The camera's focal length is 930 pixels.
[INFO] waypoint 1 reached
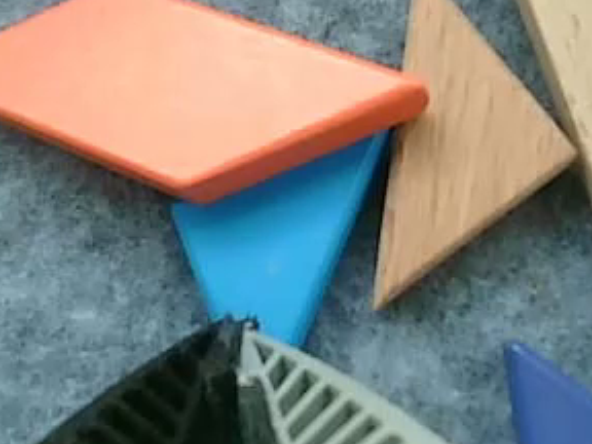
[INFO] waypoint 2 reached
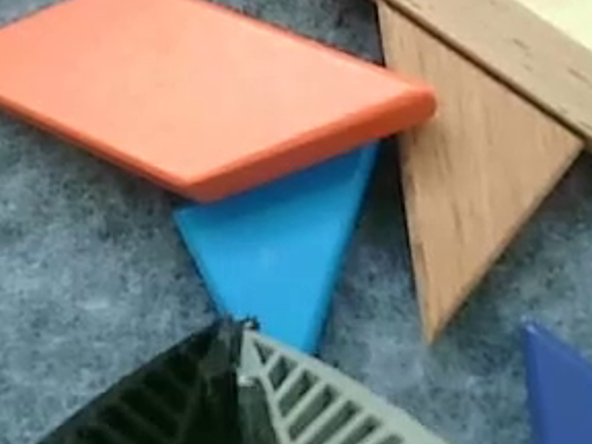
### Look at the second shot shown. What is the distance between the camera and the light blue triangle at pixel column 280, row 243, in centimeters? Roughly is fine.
12

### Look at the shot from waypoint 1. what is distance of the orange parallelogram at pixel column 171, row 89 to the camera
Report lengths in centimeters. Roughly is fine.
12

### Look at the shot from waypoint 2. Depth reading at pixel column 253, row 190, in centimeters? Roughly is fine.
13

